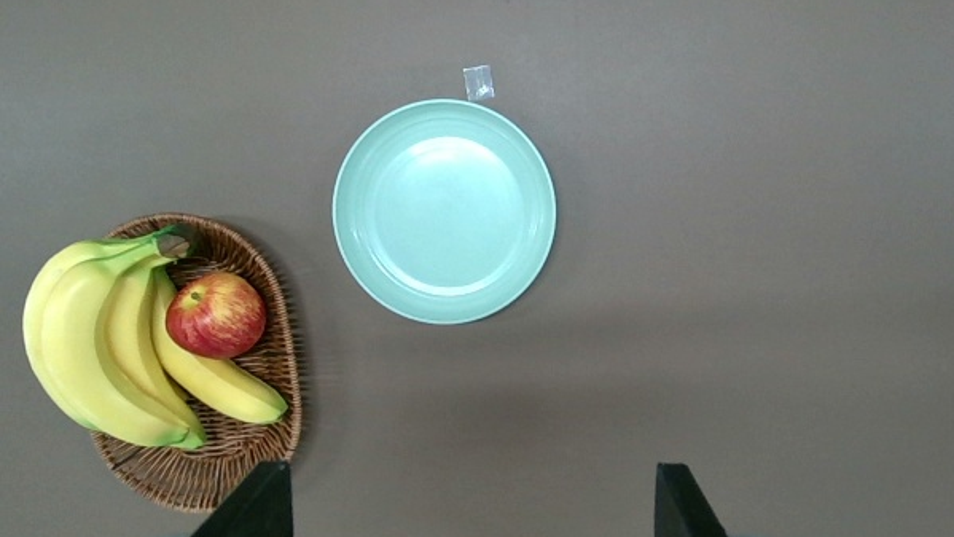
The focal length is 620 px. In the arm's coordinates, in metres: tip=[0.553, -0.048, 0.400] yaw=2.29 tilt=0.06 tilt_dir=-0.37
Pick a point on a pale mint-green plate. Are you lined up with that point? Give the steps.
Pale mint-green plate: pixel (443, 196)
Going straight down, the gripper lands at: (527, 261)
Error right in the picture ≈ -0.075 m
Error up in the picture ≈ 0.059 m
Picture right, in the arm's axes = (cos(yaw), sin(yaw)) = (cos(2.29), sin(2.29)) = (-0.659, 0.752)
Picture up, in the arm's axes = (-sin(yaw), cos(yaw)) = (-0.752, -0.659)
Move = error right · picture right + error up · picture up = -0.075 · (-0.659, 0.752) + 0.059 · (-0.752, -0.659) = (0.005, -0.095) m
Goal = tip + move = (0.553, -0.048) + (0.005, -0.095) = (0.558, -0.143) m
Distance to move = √(0.005² + (-0.095)²) = 0.095 m
Lined up (within 0.02 m)? 0.095 ≥ 0.02, so no
